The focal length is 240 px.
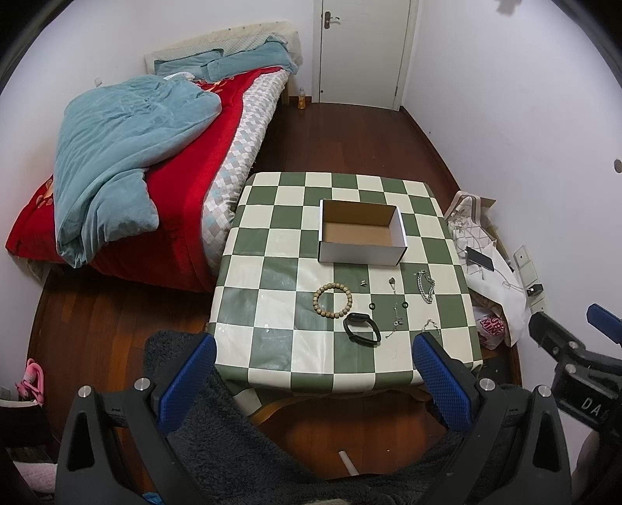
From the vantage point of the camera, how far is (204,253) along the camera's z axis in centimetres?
61.4

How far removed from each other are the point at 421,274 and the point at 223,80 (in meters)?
1.85

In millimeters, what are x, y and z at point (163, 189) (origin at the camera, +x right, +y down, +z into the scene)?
(-432, -213, 563)

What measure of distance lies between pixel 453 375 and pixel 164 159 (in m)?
0.88

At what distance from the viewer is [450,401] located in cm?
6.8

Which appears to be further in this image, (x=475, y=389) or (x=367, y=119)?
(x=367, y=119)

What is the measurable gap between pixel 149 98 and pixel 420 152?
189.5 centimetres

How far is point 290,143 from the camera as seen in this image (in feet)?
5.25

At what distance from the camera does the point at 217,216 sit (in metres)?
0.58

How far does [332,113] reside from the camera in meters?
1.95

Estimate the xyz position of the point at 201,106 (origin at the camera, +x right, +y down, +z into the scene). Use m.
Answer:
(-0.455, -0.638, 0.734)

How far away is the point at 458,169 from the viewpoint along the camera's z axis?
127.4 cm

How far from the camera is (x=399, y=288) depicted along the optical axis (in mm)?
490

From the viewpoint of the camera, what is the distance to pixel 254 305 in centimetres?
46.1

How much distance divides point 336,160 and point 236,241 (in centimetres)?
118.2

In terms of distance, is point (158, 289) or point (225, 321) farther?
point (158, 289)

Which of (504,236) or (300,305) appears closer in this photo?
(300,305)
